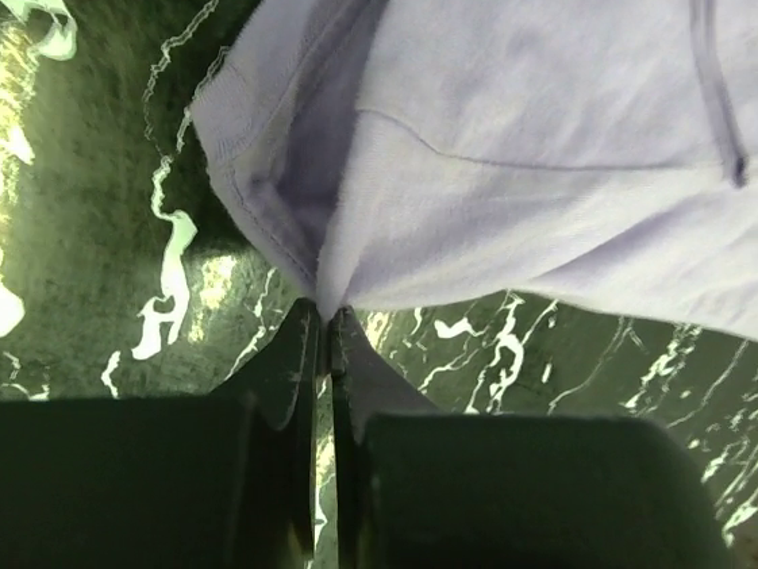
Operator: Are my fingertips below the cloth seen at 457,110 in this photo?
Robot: Yes.
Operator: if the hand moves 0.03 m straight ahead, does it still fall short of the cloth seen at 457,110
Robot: Yes.
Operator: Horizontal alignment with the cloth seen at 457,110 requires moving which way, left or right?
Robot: Right.
